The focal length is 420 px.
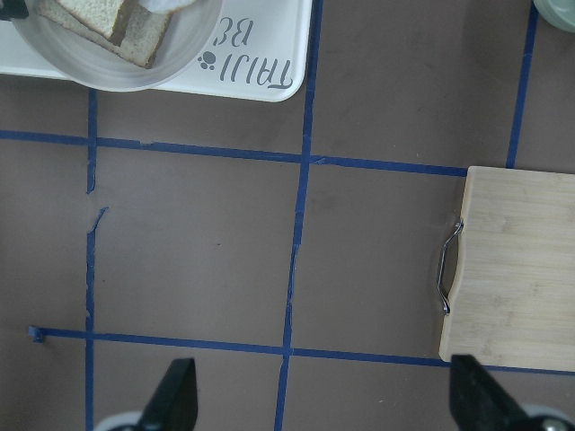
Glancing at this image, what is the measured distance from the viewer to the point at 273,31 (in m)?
0.453

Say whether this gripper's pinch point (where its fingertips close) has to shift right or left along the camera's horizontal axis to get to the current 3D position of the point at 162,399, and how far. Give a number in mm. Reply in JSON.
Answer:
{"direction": "left", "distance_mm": 48}

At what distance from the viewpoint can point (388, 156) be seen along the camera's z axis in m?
0.476

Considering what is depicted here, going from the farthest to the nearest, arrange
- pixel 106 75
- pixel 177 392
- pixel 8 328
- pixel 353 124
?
pixel 8 328 → pixel 353 124 → pixel 106 75 → pixel 177 392

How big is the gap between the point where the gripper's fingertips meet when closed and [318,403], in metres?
0.409

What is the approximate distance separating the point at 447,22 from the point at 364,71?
103mm

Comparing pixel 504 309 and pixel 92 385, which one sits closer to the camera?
pixel 504 309

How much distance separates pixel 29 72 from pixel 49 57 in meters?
0.114

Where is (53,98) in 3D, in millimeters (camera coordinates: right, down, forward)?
(-262, -130, 463)

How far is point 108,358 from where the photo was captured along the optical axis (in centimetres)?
51.5

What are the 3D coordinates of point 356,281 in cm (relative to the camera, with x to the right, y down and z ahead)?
(8.0, 7.9, 50.0)

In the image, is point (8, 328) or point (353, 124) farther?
point (8, 328)

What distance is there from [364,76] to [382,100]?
1.28 inches

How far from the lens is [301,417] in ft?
1.740

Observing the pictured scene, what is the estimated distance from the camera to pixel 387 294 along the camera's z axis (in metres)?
0.503

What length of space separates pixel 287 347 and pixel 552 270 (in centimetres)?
32.4

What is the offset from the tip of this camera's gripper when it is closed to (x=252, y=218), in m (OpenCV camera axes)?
(-0.055, -0.054, 0.327)

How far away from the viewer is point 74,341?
0.511 m

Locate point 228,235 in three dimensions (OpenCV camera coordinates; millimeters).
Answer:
(-71, 24, 490)

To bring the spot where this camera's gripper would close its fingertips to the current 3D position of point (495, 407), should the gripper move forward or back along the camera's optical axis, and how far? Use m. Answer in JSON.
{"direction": "back", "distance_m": 0.048}

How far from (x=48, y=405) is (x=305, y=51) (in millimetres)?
534

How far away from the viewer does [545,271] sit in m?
0.483

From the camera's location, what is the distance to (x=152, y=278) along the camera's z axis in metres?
0.497

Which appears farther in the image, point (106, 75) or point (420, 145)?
point (420, 145)

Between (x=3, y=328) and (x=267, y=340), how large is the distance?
323 mm

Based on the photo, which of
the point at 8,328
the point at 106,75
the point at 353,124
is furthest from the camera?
the point at 8,328

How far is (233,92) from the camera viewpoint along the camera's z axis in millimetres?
460
